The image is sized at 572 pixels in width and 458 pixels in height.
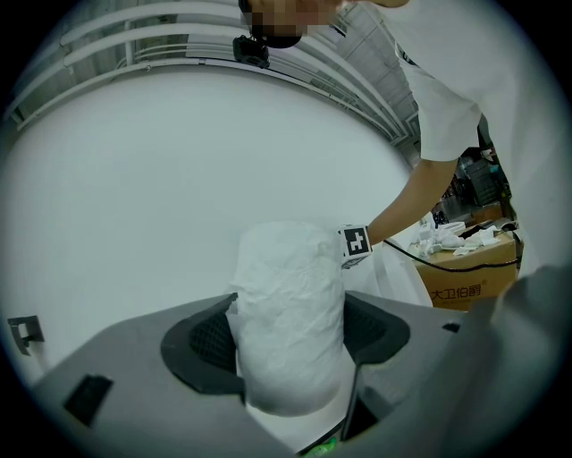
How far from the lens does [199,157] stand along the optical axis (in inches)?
16.20

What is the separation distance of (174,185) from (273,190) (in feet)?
1.138

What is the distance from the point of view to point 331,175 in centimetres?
69.5

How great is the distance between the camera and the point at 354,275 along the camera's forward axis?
56.2 cm

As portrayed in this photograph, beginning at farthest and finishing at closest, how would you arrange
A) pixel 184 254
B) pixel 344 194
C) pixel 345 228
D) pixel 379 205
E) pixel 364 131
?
1. pixel 364 131
2. pixel 379 205
3. pixel 344 194
4. pixel 184 254
5. pixel 345 228

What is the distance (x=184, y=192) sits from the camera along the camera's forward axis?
36.4 centimetres

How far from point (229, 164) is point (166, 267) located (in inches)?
15.85

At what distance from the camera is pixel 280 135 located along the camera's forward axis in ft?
2.045

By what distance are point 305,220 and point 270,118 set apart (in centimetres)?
62.7

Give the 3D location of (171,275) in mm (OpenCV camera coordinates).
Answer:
(-309, 125, 293)

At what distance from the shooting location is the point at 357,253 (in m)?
0.245

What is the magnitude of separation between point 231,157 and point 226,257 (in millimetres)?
375

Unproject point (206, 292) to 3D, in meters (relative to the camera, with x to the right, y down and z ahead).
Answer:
(-0.216, 0.172, 0.326)

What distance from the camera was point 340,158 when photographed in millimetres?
799

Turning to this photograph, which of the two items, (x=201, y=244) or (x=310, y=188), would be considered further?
(x=310, y=188)

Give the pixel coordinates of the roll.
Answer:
(289, 304)

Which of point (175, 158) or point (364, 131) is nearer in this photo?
point (175, 158)

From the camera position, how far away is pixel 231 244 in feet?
1.289
